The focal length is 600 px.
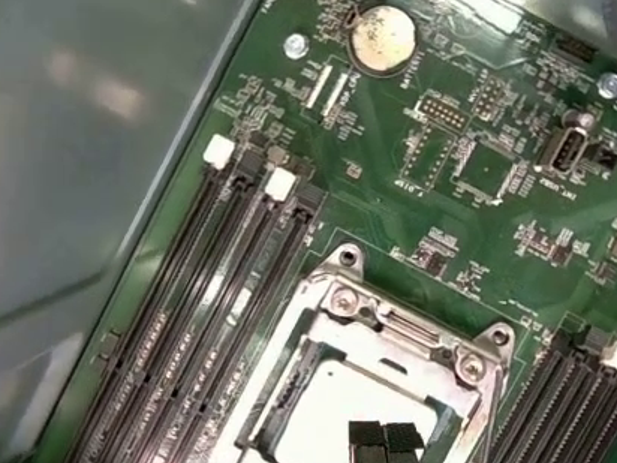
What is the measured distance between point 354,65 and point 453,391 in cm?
10.8

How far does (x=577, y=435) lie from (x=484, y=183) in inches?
3.41

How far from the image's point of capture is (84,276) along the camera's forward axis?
0.173 meters

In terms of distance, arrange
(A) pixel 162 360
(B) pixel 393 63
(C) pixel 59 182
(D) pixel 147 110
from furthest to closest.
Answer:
(A) pixel 162 360, (B) pixel 393 63, (D) pixel 147 110, (C) pixel 59 182

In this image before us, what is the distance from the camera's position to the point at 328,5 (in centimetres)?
18.4

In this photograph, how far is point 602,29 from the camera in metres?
0.192

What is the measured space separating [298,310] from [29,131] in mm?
110

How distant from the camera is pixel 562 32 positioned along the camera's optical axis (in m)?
0.178

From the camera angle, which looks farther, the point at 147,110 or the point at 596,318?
the point at 596,318

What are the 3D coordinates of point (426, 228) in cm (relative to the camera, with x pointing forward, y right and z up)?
(19.0, 3.8, 0.1)

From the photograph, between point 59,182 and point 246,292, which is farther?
point 246,292

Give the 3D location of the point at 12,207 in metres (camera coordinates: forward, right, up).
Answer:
(0.113, -0.055, 0.005)

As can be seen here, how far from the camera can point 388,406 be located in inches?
7.47

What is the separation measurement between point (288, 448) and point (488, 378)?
0.222 ft

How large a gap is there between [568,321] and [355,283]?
0.071 meters

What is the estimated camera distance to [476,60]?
18.3cm

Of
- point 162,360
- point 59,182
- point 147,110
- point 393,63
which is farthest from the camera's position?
point 162,360

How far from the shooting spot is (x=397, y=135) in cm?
18.7

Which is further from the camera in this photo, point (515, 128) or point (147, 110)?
point (515, 128)

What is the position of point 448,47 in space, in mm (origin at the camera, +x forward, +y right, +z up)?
(183, 45, 58)

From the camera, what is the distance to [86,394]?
0.204 m

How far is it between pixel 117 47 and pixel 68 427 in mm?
141

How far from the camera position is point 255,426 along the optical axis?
0.198 m
